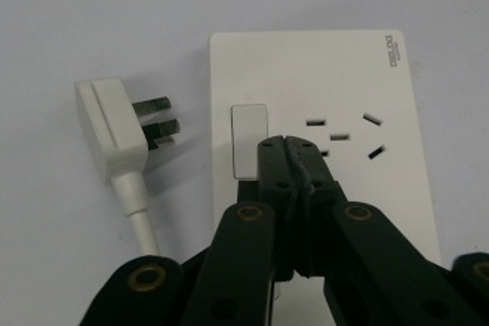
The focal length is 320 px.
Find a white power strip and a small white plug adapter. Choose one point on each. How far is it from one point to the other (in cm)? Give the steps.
White power strip: pixel (316, 86), depth ≈ 13.3 cm
Small white plug adapter: pixel (108, 119), depth ≈ 11.5 cm
Gap across the image ≈ 7.9 cm
Depth gap = 13.3 − 11.5 = 1.8 cm
Total distance = √(gap across the image² + depth gap²) = √(7.9² + 1.8²) = 8.1 cm
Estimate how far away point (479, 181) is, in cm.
15.3
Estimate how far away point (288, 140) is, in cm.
10.1
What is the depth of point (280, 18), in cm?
16.6
